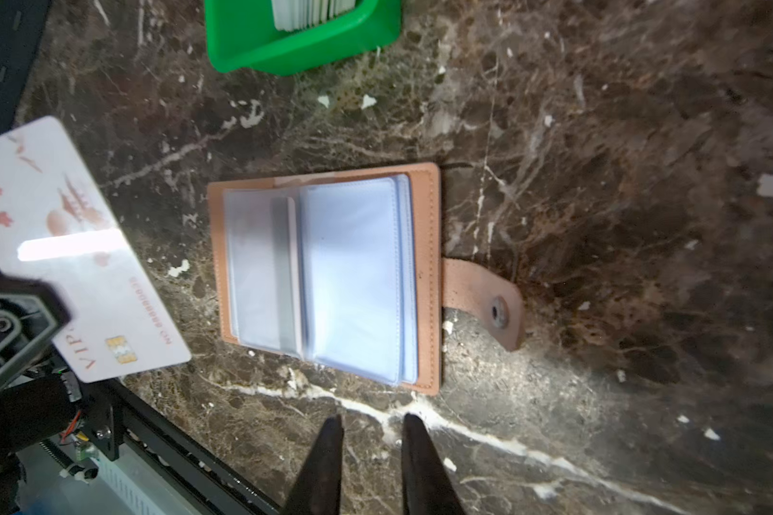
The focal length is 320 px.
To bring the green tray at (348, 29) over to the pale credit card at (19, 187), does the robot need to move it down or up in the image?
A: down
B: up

A: down

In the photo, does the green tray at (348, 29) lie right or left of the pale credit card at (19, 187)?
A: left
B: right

B: right

